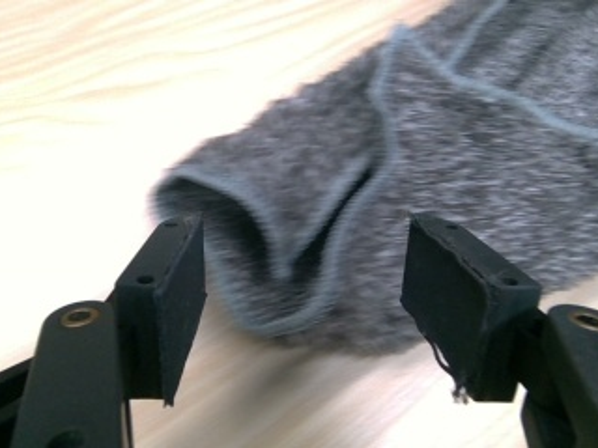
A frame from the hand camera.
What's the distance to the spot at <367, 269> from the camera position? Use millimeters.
~146mm
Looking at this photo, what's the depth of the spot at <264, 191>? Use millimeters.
~156mm
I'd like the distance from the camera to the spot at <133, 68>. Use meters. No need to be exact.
~0.18m
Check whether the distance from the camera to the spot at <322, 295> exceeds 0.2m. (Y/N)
N
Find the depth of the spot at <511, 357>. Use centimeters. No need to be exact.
~8cm
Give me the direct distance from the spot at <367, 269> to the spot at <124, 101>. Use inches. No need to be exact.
~5in
